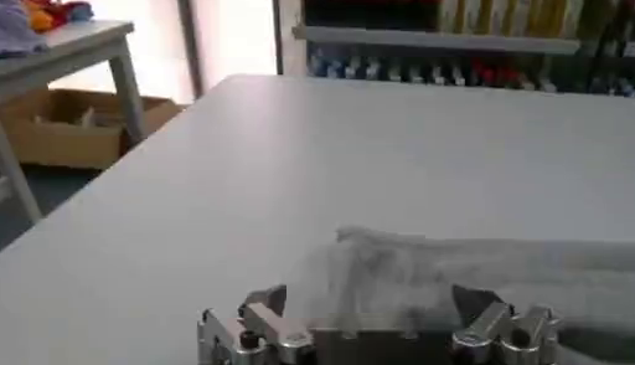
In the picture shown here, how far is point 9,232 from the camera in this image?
1.557 m

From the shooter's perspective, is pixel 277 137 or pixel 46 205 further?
pixel 46 205

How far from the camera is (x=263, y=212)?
335mm

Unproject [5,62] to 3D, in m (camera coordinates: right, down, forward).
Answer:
(-0.531, -0.204, 0.743)

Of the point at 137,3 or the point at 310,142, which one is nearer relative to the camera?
the point at 310,142

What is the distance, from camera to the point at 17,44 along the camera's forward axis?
773 millimetres

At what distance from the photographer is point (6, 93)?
0.780m

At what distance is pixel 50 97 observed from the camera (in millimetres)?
2224

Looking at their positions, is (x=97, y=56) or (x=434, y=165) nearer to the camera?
(x=434, y=165)

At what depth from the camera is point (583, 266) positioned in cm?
26.4

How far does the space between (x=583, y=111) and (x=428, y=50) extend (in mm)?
1064

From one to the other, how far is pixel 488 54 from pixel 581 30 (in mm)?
302

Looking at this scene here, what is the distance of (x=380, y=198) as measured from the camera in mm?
351

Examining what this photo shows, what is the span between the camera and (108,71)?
2303mm

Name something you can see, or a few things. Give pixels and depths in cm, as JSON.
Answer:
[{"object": "grey shirt", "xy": [532, 283], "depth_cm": 25.1}]

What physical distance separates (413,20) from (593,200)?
42.87 inches

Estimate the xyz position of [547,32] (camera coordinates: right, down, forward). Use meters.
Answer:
(0.704, -0.458, 1.209)

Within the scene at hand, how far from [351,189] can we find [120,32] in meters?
0.922
